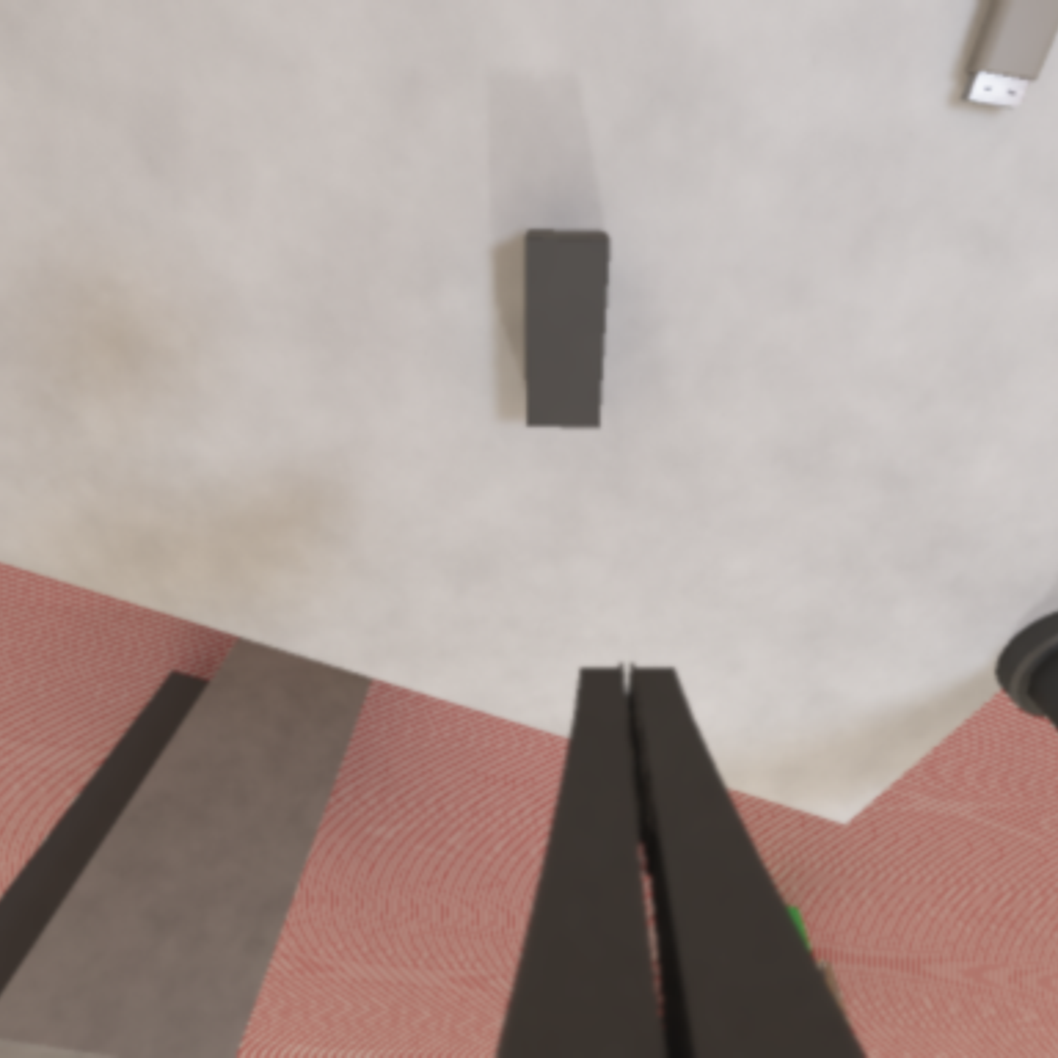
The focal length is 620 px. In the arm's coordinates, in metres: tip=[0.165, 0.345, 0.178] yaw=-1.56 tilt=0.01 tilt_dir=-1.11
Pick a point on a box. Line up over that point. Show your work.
Box: at (566, 326)
Where the gripper would land: (586, 361)
Gap right in the picture ≈ -0.009 m
Gap up in the picture ≈ 0.016 m
Picture right, in the arm's axes = (cos(yaw), sin(yaw)) = (cos(-1.56), sin(-1.56)) = (0.011, -1.000)
Picture up, in the arm's axes = (-sin(yaw), cos(yaw)) = (1.000, 0.011)
Move = gap right × picture right + gap up × picture up = -0.009 × (0.011, -1.000) + 0.016 × (1.000, 0.011) = (0.016, 0.009) m
Target = tip + move = (0.165, 0.345) + (0.016, 0.009) = (0.181, 0.354) m
Length of the move = √(0.016² + 0.009²) = 0.018 m
Already lined up (within 0.02 m)? 0.018 < 0.02, so yes
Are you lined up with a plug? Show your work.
Plug: at (1012, 50)
Where the gripper would land: (586, 361)
Gap right in the picture ≈ 0.169 m
Gap up in the picture ≈ 0.116 m
Picture right, in the arm's axes = (cos(yaw), sin(yaw)) = (cos(-1.56), sin(-1.56)) = (0.011, -1.000)
Picture up, in the arm's axes = (-sin(yaw), cos(yaw)) = (1.000, 0.011)
Move = gap right × picture right + gap up × picture up = 0.169 × (0.011, -1.000) + 0.116 × (1.000, 0.011) = (0.118, -0.168) m
Target = tip + move = (0.165, 0.345) + (0.118, -0.168) = (0.283, 0.177) m
Length of the move = √(0.118² + (-0.168)²) = 0.205 m
Lined up (within 0.02 m)? 0.205 ≥ 0.02, so no
